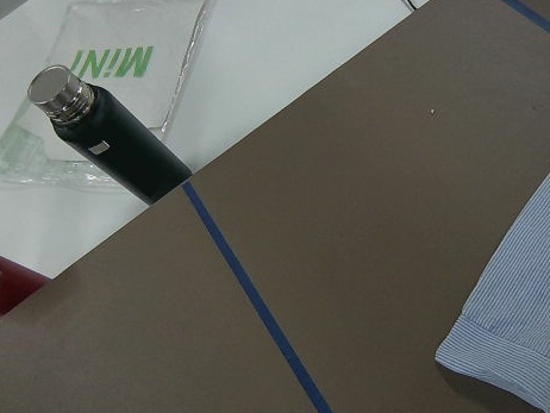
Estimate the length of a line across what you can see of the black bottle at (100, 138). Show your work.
Physical size: about 6.6 cm
Opposite edges: (84, 155), (127, 111)
Size in the image = sqrt((127 - 84)^2 + (155 - 111)^2) = 62 px
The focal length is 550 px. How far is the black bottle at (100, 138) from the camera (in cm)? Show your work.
Distance = focal length * physical size / size in the image = 550 * 6.6 / 62 = 58.5 cm
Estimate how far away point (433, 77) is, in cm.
58.2
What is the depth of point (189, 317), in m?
0.532
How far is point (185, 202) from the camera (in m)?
0.594
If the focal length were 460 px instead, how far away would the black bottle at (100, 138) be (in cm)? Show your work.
Distance = focal length * physical size / size in the image = 460 * 6.6 / 62 = 49.0 cm
